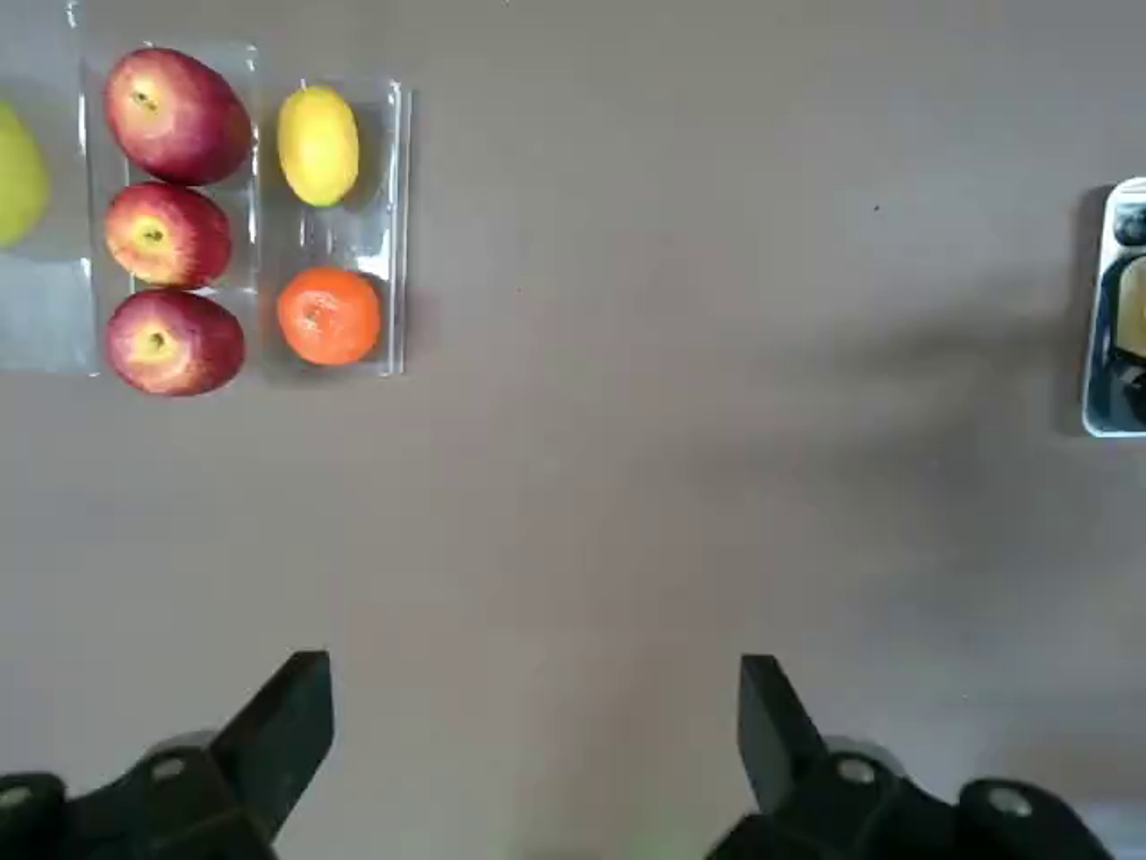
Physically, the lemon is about 3.3 inches in length.
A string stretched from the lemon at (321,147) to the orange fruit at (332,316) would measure 4.6 inches.
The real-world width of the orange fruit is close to 2.9 inches.
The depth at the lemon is 19.1 inches.
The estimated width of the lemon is 2.2 inches.
